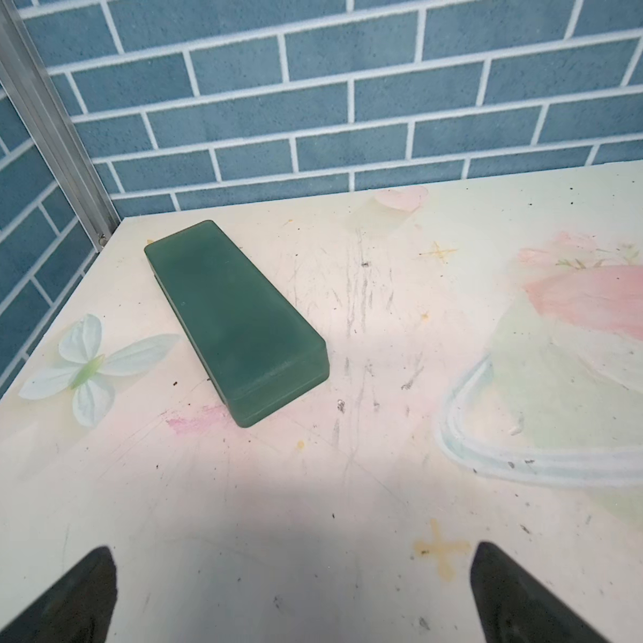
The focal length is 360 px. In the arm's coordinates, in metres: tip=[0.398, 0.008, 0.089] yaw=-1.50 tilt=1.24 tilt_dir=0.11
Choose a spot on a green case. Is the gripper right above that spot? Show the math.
Green case: pixel (259, 346)
Going straight down, the gripper lands at: (310, 625)
Offset right in the picture: about -0.024 m
Offset up in the picture: about 0.130 m
Picture right, in the arm's axes = (cos(yaw), sin(yaw)) = (cos(-1.50), sin(-1.50)) = (0.071, -0.997)
Picture up, in the arm's axes = (-sin(yaw), cos(yaw)) = (0.997, 0.071)
Move = offset right * picture right + offset up * picture up = -0.024 * (0.071, -0.997) + 0.130 * (0.997, 0.071) = (0.128, 0.033) m
Goal = tip + move = (0.398, 0.008) + (0.128, 0.033) = (0.526, 0.041) m
Length of the move = sqrt(0.128^2 + 0.033^2) = 0.132 m
Lined up (within 0.02 m)? 0.132 >= 0.02, so no
